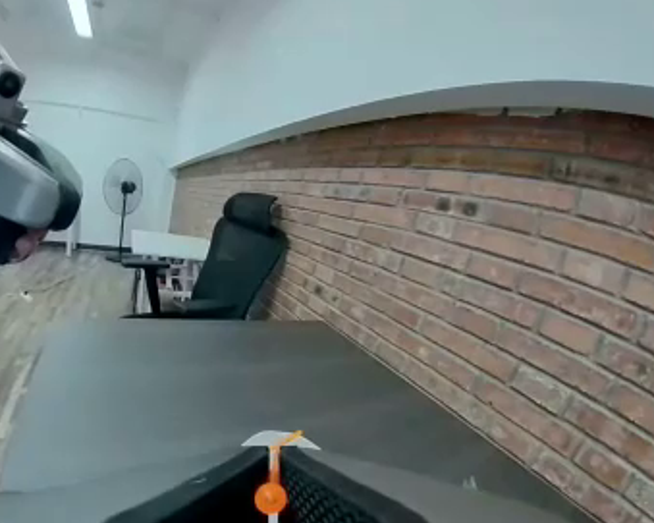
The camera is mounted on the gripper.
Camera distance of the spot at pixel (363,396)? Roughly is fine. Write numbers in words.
Fifty-eight centimetres.
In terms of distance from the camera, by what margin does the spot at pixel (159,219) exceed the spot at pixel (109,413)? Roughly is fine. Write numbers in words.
Three hundred forty-five centimetres.
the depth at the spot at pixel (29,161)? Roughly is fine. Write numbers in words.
Nine centimetres.
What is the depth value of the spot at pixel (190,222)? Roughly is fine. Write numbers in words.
Two hundred seventy-six centimetres.
